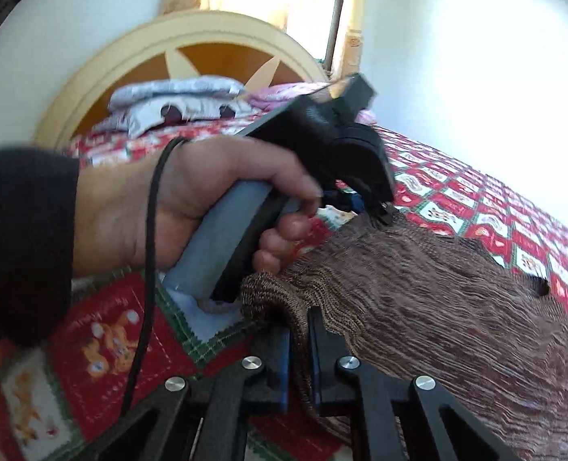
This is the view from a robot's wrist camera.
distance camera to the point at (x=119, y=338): 123 mm
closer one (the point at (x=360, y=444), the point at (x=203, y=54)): The point at (x=360, y=444)
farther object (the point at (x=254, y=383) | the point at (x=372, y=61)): The point at (x=372, y=61)
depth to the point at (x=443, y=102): 1570 mm
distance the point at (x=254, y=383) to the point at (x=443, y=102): 2313 mm
